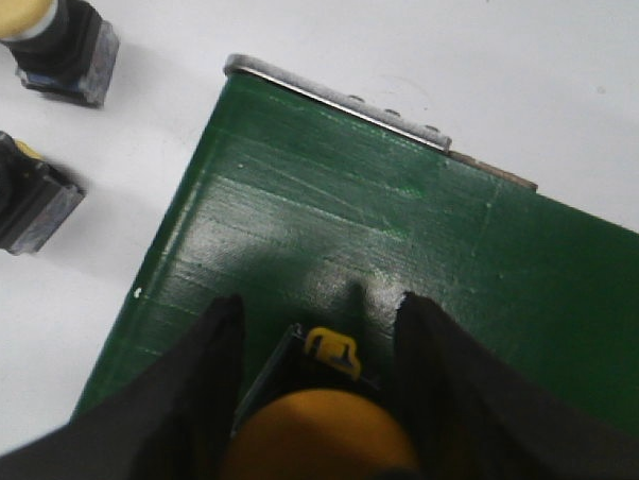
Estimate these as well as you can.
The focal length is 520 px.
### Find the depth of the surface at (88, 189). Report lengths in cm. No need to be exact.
Roughly 23 centimetres.

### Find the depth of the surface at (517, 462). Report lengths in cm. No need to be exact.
Roughly 7 centimetres.

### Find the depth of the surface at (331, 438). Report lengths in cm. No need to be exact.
Roughly 11 centimetres.

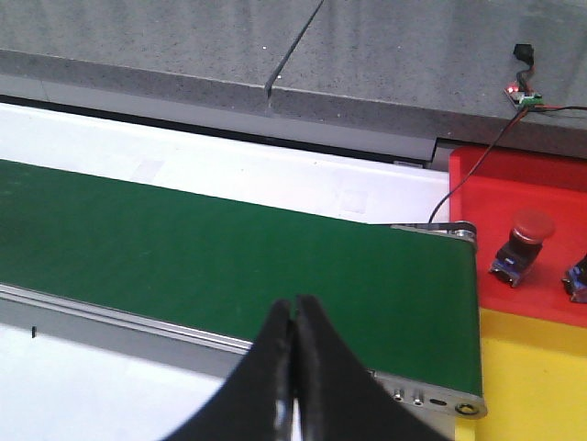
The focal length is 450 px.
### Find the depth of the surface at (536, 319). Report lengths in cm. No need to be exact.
Roughly 41 centimetres.

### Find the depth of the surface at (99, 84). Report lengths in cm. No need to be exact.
Roughly 64 centimetres.

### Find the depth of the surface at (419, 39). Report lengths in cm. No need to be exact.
Roughly 68 centimetres.

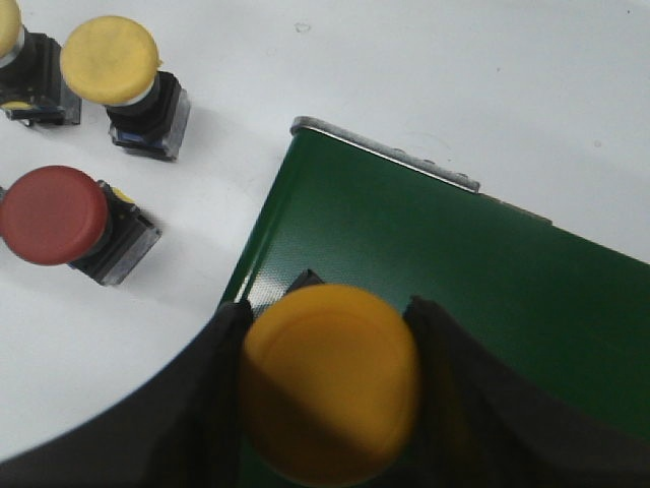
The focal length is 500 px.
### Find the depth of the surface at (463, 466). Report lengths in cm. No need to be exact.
Roughly 9 centimetres.

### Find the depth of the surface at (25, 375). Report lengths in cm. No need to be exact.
Roughly 24 centimetres.

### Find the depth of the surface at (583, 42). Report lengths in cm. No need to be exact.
Roughly 30 centimetres.

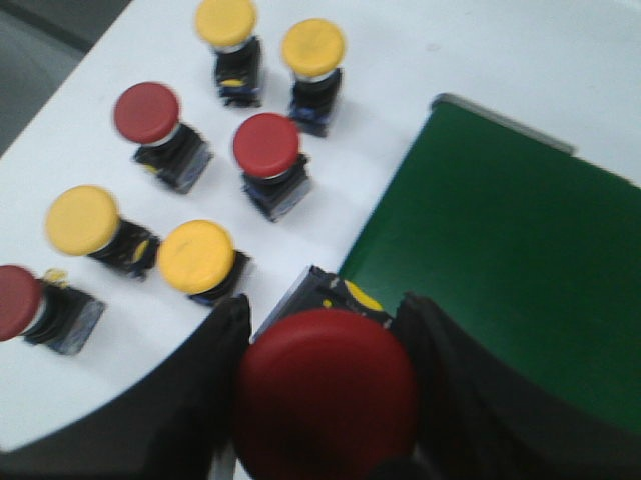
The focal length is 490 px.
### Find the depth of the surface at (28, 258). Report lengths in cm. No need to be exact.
Roughly 33 centimetres.

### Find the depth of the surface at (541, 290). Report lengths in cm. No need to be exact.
Roughly 24 centimetres.

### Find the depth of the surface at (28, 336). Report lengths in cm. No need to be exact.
Roughly 27 centimetres.

